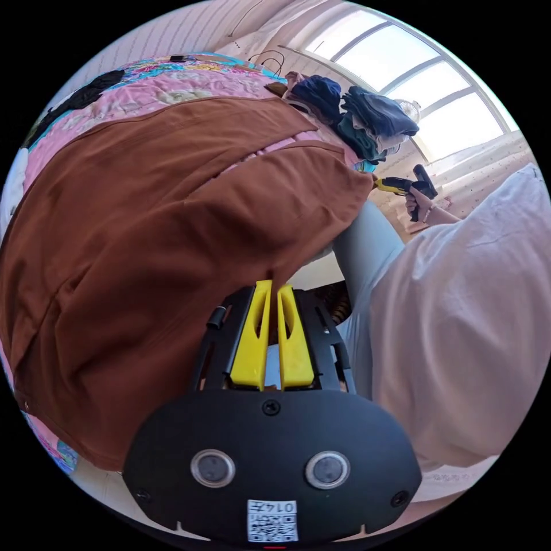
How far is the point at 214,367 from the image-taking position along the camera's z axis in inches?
2.48

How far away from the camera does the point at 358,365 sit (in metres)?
0.212

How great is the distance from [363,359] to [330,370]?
0.201 m

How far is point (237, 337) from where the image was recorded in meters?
0.077

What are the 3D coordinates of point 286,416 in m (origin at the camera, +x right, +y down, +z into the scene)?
(0.003, 0.046, 0.043)

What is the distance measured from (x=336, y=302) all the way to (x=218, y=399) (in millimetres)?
404

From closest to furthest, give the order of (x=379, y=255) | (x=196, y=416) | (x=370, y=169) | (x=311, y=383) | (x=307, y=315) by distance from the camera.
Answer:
(x=196, y=416)
(x=311, y=383)
(x=307, y=315)
(x=379, y=255)
(x=370, y=169)

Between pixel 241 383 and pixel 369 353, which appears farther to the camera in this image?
pixel 369 353

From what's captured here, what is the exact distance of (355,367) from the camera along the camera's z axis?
216mm

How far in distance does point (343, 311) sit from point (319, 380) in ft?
1.129

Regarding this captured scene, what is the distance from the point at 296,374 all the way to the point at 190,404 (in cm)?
4.5

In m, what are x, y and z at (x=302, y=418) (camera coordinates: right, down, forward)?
(0.008, 0.046, 0.042)

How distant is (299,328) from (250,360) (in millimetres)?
32

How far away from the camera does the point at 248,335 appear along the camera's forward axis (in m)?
0.079

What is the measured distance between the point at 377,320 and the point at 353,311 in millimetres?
104

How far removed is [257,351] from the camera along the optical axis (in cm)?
7.2

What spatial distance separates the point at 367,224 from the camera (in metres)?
0.377

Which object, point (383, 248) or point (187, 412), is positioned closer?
point (187, 412)

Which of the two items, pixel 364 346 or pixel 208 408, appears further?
pixel 364 346

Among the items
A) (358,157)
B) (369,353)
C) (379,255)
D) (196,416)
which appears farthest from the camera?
(358,157)

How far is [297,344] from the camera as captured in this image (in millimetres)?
76

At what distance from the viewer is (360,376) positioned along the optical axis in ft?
0.652

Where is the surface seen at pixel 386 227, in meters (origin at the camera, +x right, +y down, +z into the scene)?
(0.290, -0.143, 0.356)
